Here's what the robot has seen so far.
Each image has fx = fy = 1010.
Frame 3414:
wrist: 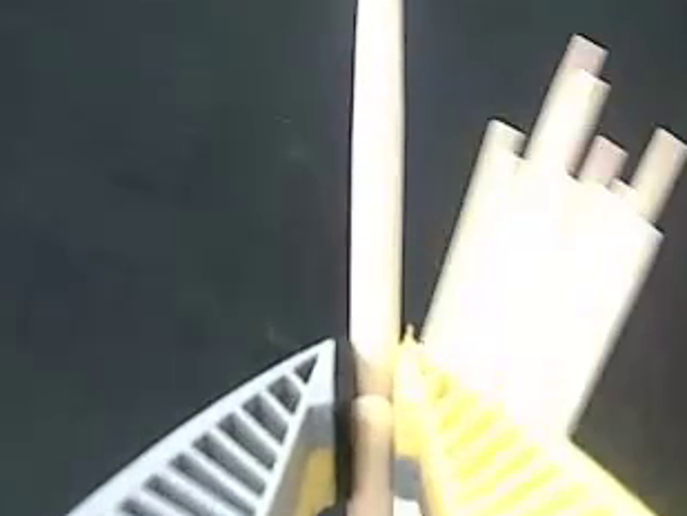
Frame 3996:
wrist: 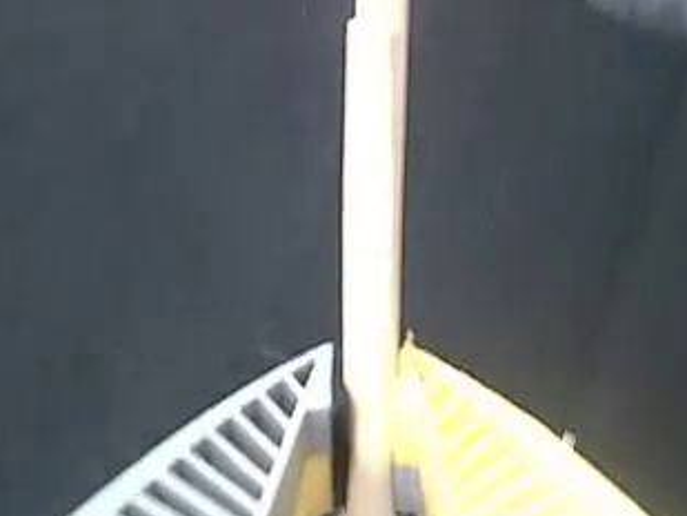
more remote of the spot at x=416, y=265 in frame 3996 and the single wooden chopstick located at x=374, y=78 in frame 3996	the spot at x=416, y=265 in frame 3996
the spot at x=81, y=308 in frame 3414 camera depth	35.9 cm
